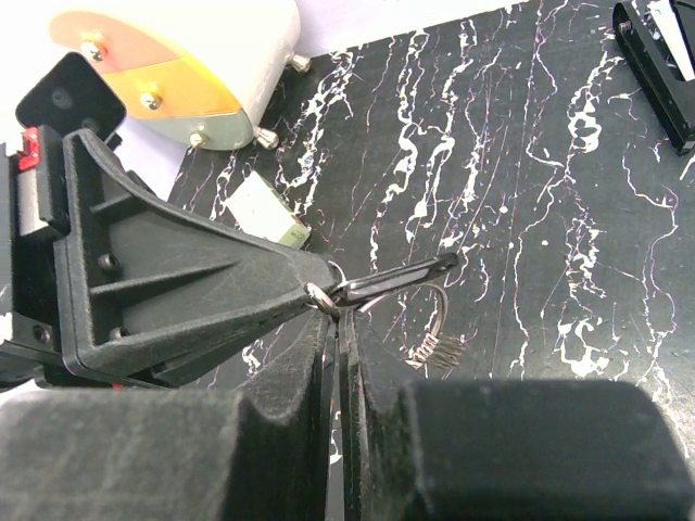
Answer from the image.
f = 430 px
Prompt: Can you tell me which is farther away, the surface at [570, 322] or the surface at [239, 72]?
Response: The surface at [239, 72]

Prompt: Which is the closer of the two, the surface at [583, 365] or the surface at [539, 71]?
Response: The surface at [583, 365]

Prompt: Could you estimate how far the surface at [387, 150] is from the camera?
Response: ~47.7 centimetres

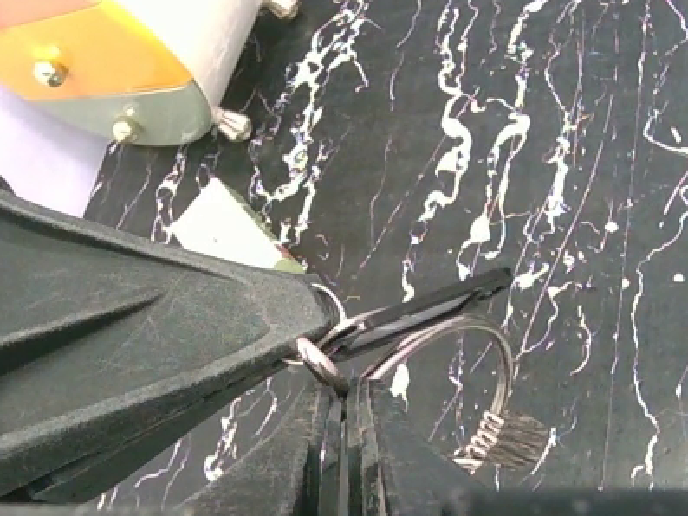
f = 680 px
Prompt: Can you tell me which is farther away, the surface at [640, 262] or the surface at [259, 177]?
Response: The surface at [259, 177]

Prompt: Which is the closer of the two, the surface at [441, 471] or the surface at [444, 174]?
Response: The surface at [441, 471]

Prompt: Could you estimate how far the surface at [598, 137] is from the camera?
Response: ~41.4 centimetres

